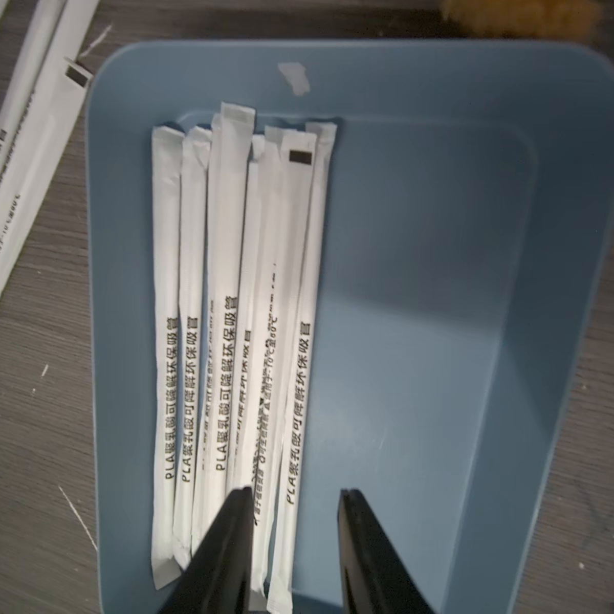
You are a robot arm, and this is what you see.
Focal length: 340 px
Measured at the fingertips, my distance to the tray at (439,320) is 9 centimeters.
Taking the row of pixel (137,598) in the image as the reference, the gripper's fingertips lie above it.
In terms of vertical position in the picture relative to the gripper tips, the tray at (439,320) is further up.
